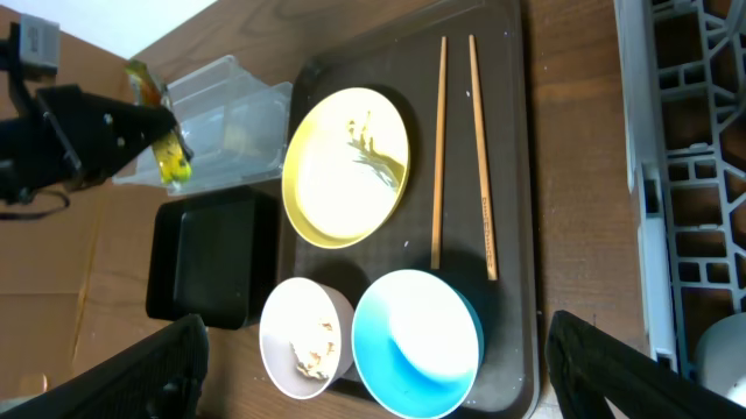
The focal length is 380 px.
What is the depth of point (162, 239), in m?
0.631
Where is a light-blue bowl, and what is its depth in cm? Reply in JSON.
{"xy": [417, 338], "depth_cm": 35.6}
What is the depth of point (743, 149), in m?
0.240
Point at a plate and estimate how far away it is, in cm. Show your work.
Location: (345, 172)
Edges: (326, 247), (366, 89)
Size in the image = sqrt((366 - 326)**2 + (247 - 89)**2) = 163 px
True size ~ 18.3 cm
Depth = focal length * true size / size in the image = 380 * 18.3 / 163 = 42.7 cm
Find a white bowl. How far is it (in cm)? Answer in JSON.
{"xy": [301, 300], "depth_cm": 42.3}
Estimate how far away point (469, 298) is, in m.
0.334
